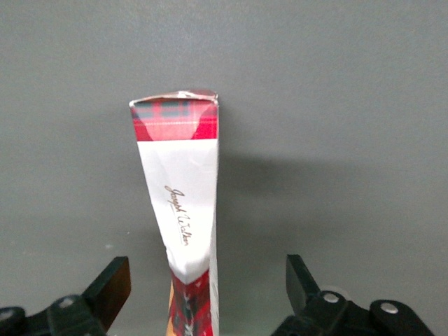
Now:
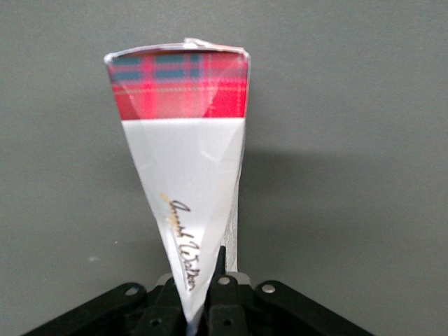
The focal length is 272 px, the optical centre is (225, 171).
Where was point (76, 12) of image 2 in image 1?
[102, 51]
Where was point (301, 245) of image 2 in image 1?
[281, 239]
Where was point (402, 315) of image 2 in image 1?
[367, 300]
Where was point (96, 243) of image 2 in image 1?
[112, 233]
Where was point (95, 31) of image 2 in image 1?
[116, 65]
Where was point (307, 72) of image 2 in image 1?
[285, 98]
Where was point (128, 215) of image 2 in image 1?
[138, 211]
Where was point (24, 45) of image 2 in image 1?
[61, 76]
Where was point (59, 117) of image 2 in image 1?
[85, 131]
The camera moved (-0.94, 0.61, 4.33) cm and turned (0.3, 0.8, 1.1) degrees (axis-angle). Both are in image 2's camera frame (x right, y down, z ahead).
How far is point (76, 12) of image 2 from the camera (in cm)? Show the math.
Same point in image 1: (102, 51)
Lens distortion: small
With the camera's turn undone = (102, 51) rotated by (-0.3, -0.8, -1.1) degrees = (95, 54)
Shift in y = 54 - 12 = 42 px
Pixels from centre = 54 - 171 = -117 px
Depth = (focal length * move down - pixels from centre * move ahead) / shift = (272 * 0.61 - (-117) * 4.33) / 42 = (165.92 - (-506.61)) / 42 = 672.53 / 42 = 16.0 cm
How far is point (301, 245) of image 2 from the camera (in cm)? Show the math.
Same point in image 1: (281, 239)
Lens distortion: small
With the camera's turn undone = (281, 239) rotated by (-0.3, -0.8, -1.1) degrees = (278, 239)
Shift in x = 278 - 301 = -23 px
Pixels from centre = 278 - 225 = 53 px
Depth = (focal length * move right - pixels from centre * move ahead) / shift = (272 * (-0.94) - 53 * 4.33) / (-23) = (-255.68 - 229.49) / (-23) = -485.17 / (-23) = 21.1 cm
